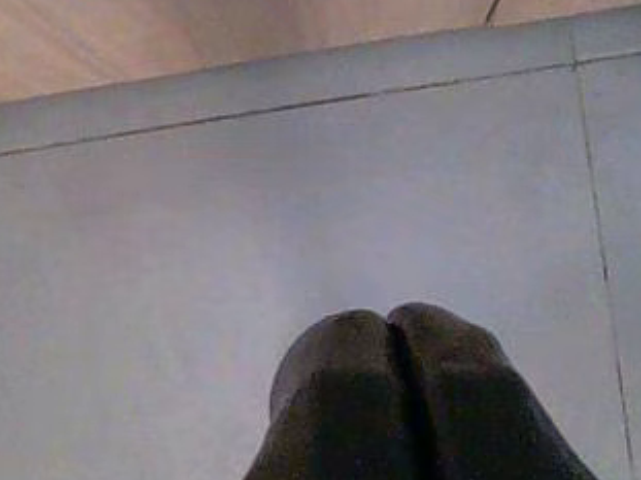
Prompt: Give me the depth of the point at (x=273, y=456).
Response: ~2.7 inches

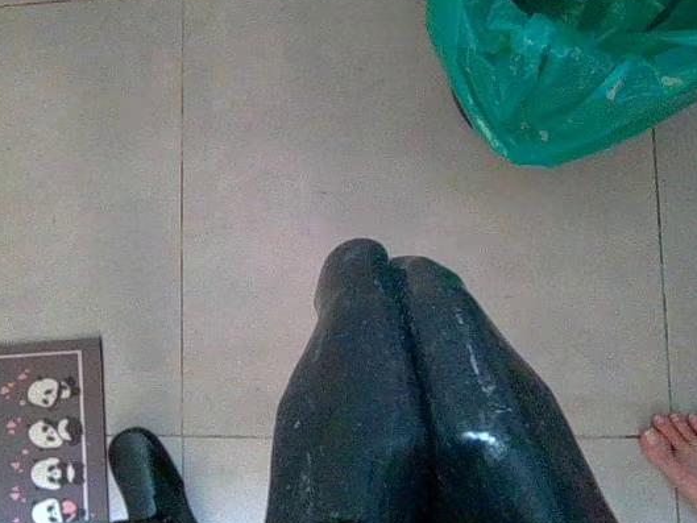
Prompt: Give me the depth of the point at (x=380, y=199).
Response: ~26.2 inches

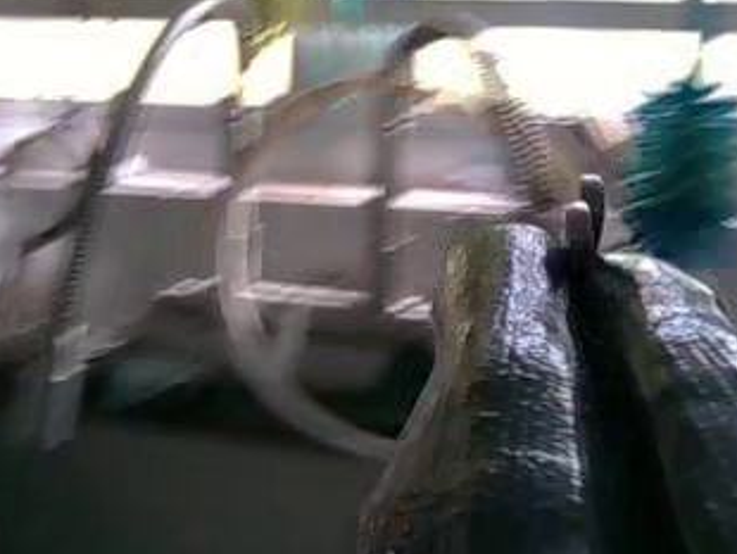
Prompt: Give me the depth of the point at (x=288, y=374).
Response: ~22.2 inches

